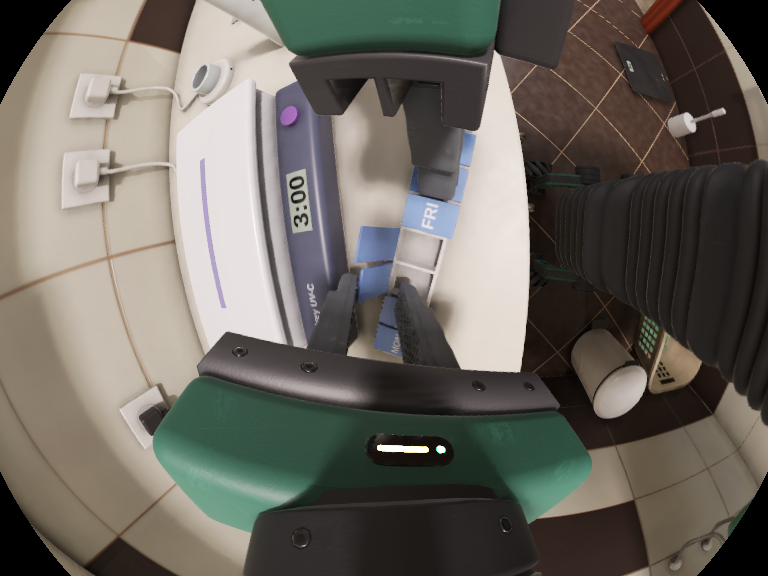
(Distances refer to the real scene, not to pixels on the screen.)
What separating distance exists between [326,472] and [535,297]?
113.8 centimetres

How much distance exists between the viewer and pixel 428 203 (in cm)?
17.8

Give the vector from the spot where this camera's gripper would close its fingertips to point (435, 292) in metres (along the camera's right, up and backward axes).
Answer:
(0.049, 0.000, -0.031)

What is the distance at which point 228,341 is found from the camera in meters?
0.07

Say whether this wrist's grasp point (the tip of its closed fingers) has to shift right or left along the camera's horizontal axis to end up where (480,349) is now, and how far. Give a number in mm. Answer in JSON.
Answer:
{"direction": "right", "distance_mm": 93}

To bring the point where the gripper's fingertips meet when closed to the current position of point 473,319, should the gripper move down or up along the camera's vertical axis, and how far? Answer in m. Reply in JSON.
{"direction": "down", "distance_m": 0.023}

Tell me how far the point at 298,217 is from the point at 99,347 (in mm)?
366

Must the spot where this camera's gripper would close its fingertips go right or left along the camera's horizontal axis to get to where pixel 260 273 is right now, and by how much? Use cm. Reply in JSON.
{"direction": "left", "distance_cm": 8.8}

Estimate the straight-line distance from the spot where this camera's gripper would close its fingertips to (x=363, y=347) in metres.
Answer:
0.09

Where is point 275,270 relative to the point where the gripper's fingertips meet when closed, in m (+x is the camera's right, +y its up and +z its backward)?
(-0.084, 0.019, -0.011)

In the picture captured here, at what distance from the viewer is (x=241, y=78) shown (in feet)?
0.70

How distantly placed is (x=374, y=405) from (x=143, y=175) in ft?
1.58

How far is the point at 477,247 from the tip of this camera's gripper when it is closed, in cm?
8.9

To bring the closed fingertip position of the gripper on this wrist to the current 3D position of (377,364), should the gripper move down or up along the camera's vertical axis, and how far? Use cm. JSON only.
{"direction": "down", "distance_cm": 1.8}

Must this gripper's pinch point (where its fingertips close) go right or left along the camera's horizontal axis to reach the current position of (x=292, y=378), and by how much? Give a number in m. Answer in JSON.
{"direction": "left", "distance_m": 0.018}

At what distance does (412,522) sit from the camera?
2.5cm

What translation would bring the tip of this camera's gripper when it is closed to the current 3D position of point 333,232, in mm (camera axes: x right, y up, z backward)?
(-35, 49, -14)

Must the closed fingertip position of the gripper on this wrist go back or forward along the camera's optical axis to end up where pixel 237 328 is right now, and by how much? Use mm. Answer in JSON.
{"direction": "forward", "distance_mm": 21}

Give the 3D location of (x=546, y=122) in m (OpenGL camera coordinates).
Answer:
(0.661, 0.673, -0.742)

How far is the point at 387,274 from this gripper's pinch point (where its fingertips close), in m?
0.02
